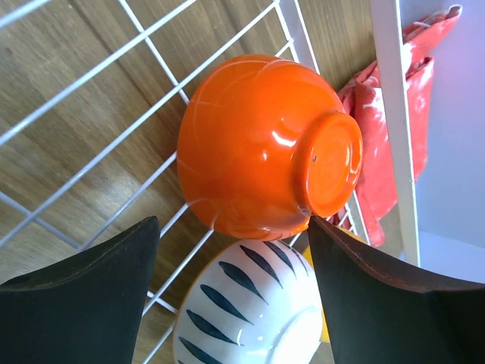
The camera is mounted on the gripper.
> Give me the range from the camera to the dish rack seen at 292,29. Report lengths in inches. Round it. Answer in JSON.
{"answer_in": 7}
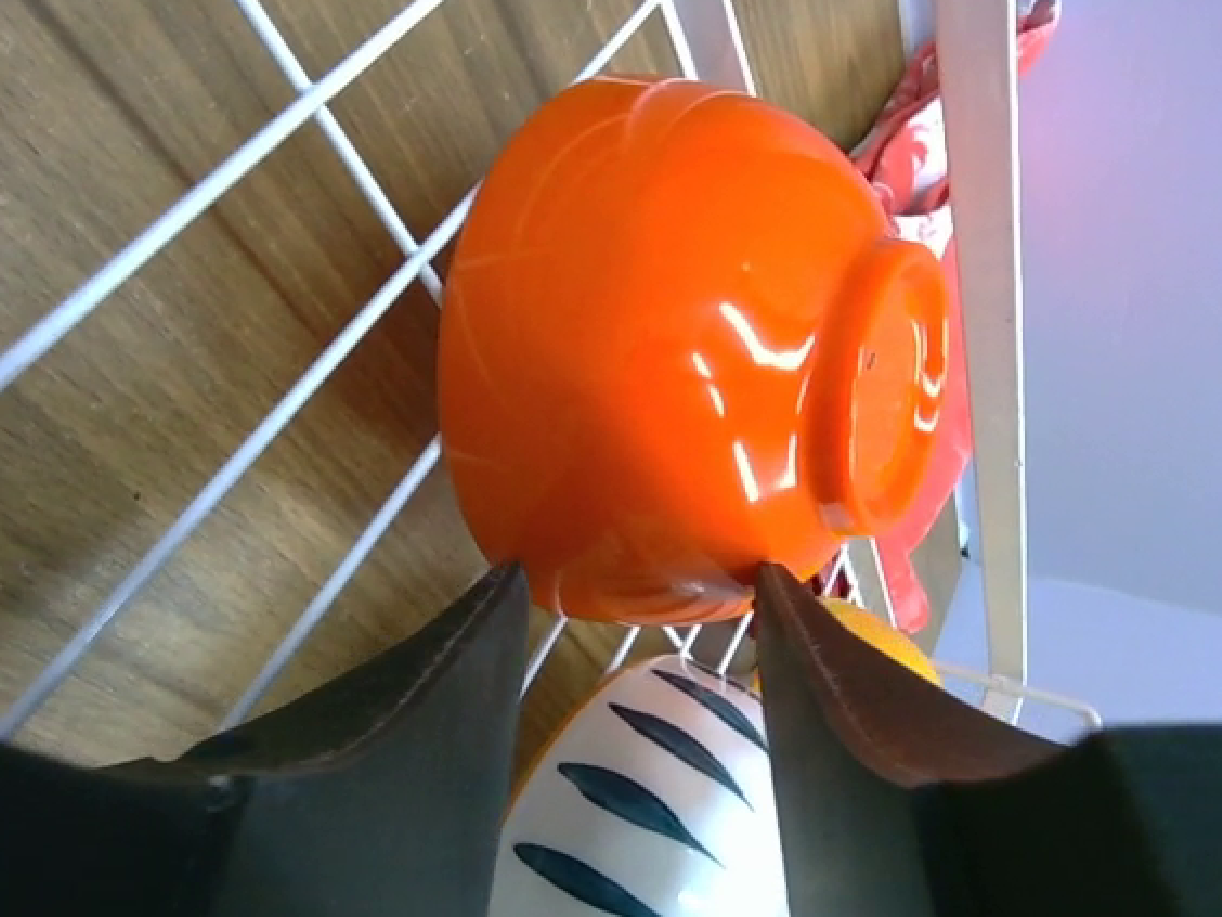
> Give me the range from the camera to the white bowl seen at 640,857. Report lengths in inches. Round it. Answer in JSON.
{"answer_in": 6}
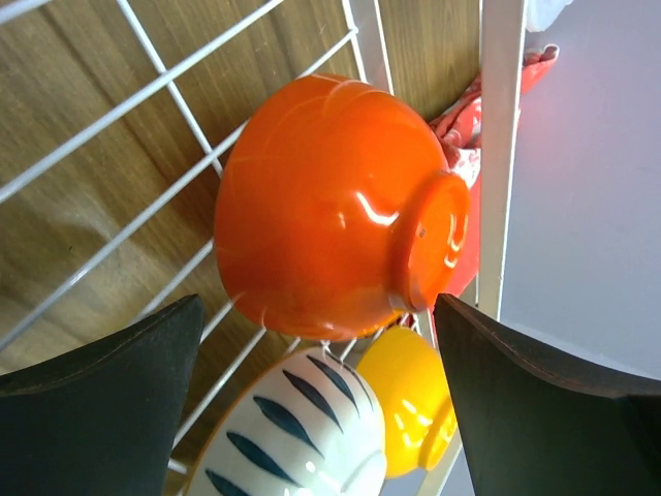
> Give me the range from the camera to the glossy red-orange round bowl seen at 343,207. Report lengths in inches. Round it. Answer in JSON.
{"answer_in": 5}
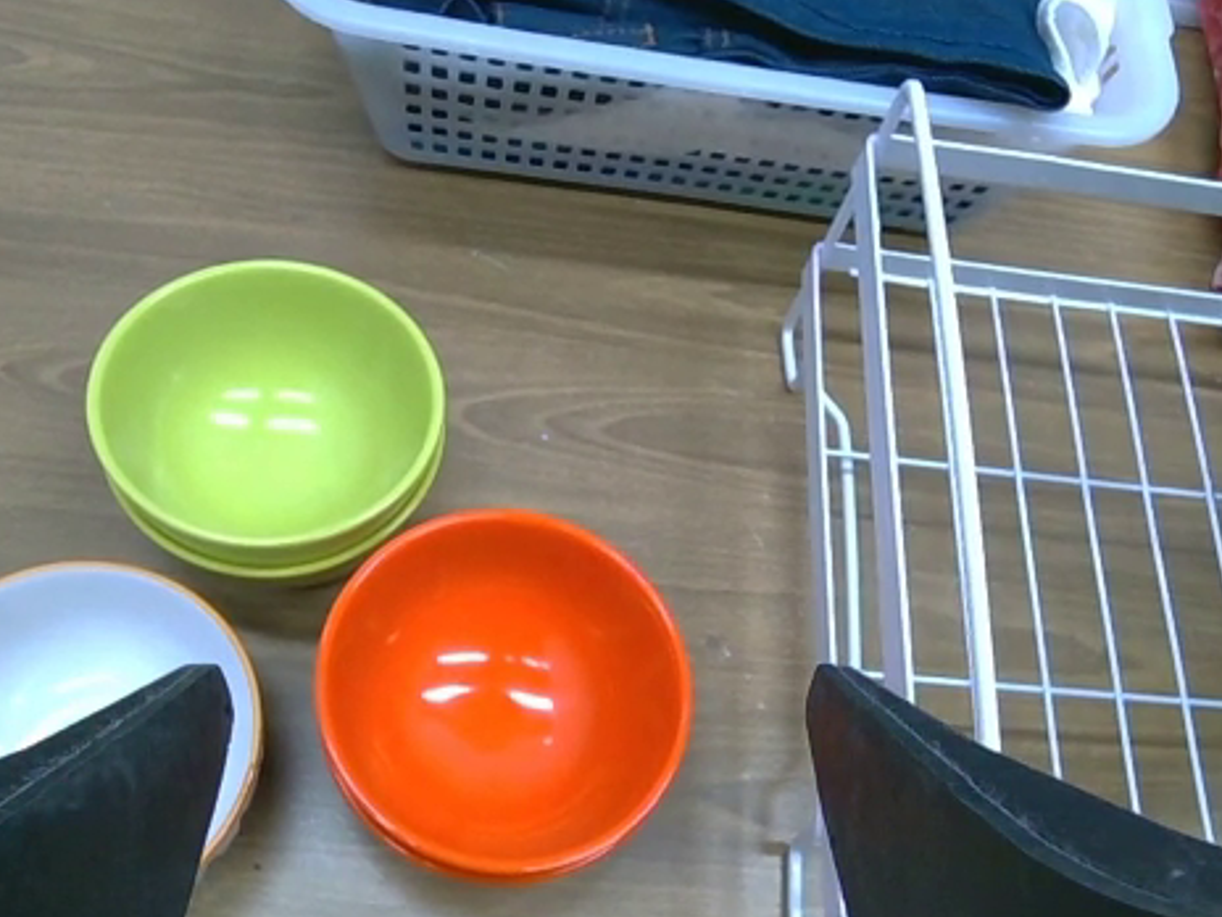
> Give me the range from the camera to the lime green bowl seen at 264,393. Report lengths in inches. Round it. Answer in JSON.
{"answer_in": 14}
